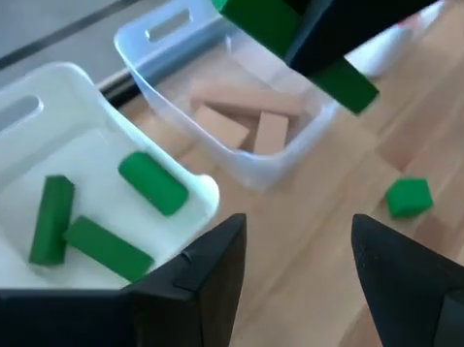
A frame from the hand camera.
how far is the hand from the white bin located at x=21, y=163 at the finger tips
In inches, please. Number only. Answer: 12.1
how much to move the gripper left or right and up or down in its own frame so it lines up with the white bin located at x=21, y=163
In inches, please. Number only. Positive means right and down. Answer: (-9.8, 1.3)
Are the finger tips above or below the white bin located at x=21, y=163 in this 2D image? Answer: below
